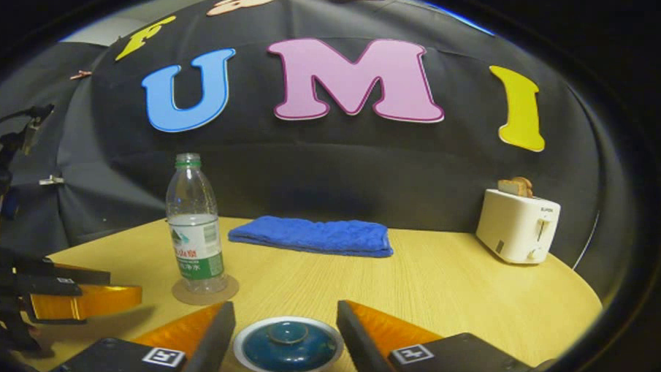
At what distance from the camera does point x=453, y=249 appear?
About 42.9 cm
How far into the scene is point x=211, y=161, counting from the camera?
About 53.4 cm
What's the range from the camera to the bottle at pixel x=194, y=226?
About 19.7 cm
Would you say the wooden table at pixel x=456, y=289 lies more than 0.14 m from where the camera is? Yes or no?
Yes
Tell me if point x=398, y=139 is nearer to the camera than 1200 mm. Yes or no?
Yes
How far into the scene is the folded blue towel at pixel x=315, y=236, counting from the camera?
About 44.7 cm
